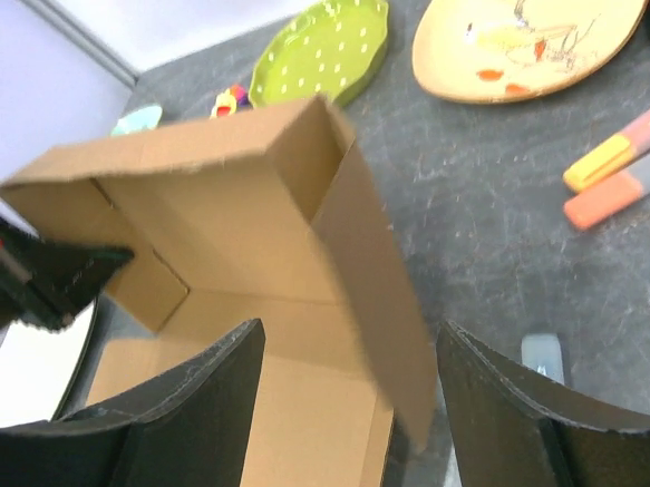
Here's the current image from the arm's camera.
Determine if the box near <249, 214> sits right or left of the bird plate near <482, 50> in the picture. Left.
To get the bird plate near <482, 50> onto the box near <249, 214>, is the required image direction down or up? Down.
With a forward move of 9 cm, do the fingertips end up short of where they'd be level with the box near <249, 214>? Answer yes or no. Yes.
